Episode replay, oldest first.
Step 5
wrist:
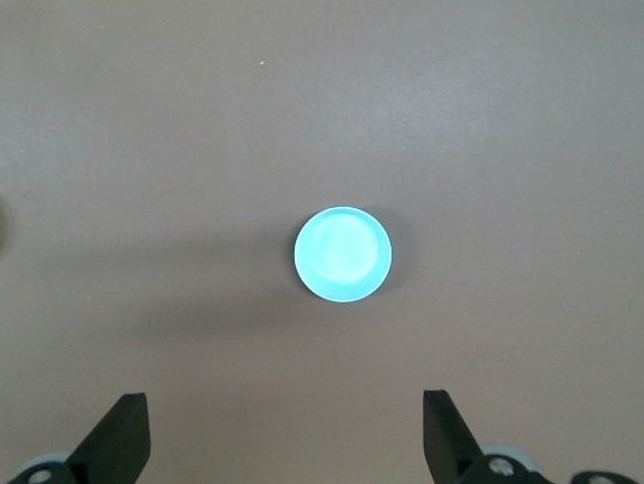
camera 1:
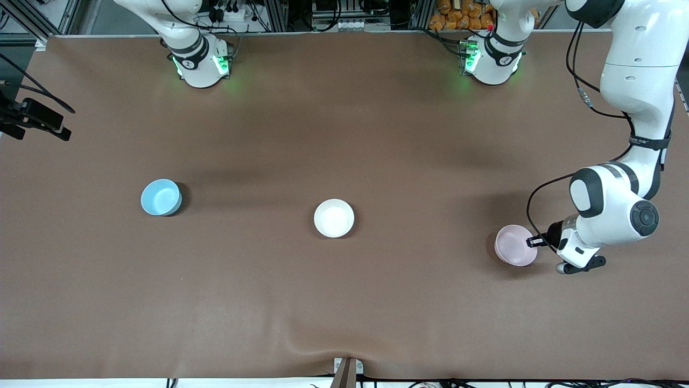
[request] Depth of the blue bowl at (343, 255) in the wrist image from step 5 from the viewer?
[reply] 0.618 m.
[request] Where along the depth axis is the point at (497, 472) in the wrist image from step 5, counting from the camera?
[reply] 0.103 m.
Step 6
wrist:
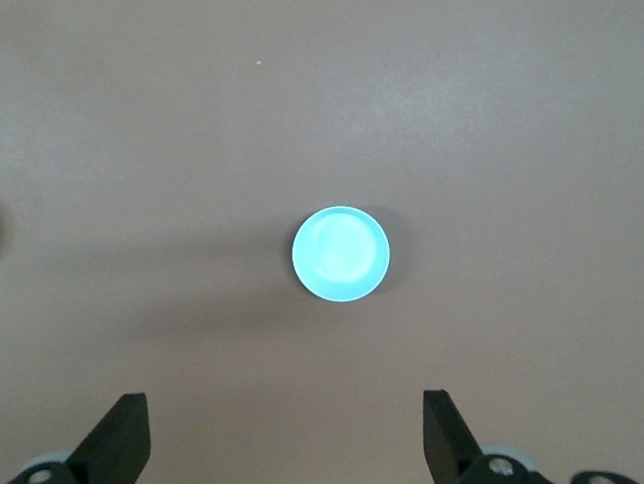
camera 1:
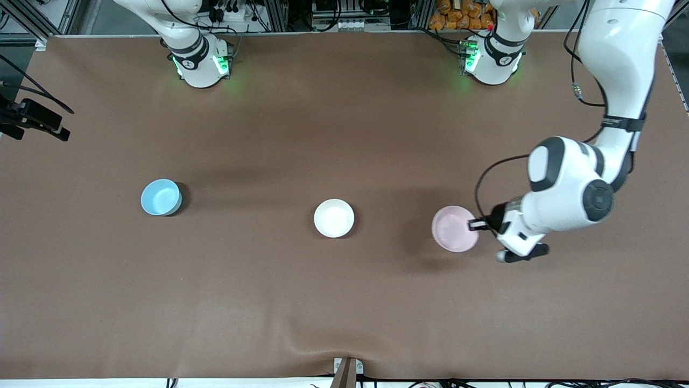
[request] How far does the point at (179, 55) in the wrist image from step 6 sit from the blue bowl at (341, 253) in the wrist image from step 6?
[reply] 0.330 m.
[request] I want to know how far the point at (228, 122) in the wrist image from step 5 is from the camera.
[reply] 0.604 m.
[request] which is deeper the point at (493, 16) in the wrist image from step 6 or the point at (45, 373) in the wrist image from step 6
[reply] The point at (45, 373) in the wrist image from step 6.
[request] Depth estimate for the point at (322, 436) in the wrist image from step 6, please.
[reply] 0.670 m.
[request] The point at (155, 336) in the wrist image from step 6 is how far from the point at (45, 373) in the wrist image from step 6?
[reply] 0.178 m.
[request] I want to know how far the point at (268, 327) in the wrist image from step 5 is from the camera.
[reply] 0.648 m.
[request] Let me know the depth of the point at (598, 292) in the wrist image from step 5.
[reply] 0.619 m.
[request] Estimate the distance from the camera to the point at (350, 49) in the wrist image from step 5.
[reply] 0.581 m.
